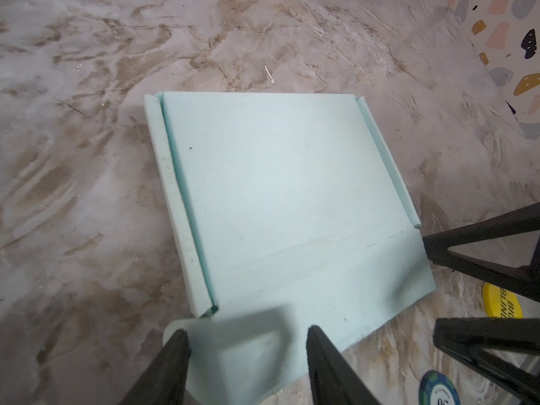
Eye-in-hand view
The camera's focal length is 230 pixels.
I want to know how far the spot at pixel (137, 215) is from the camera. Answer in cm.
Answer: Depth: 12.5 centimeters.
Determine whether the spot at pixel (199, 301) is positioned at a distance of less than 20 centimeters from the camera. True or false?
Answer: True.
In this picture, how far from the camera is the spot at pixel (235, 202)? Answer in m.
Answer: Close to 0.111 meters.
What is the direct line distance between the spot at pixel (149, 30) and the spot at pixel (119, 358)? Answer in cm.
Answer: 20.5 centimeters or so.
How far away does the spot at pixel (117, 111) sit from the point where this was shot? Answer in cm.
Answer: Somewhere near 13.9 centimeters.
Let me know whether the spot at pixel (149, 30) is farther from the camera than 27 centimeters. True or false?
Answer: False.
